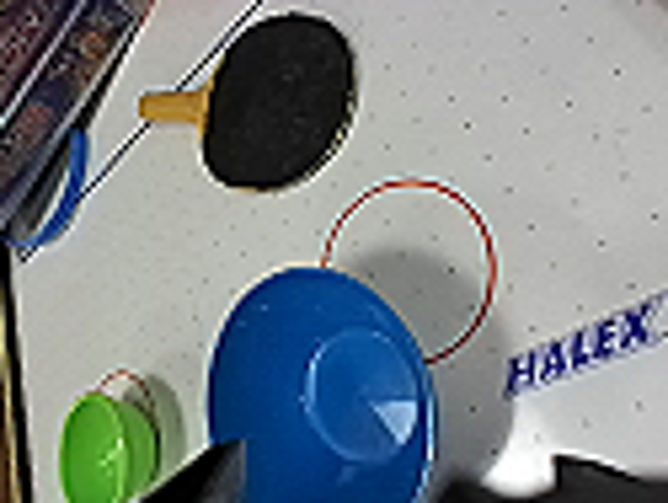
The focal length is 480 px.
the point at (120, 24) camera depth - 53cm
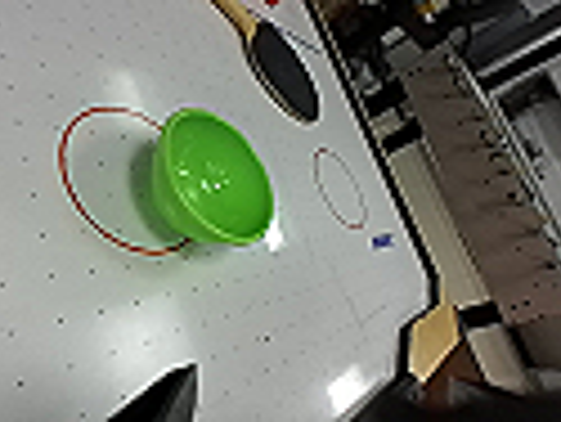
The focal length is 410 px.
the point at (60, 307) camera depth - 22cm
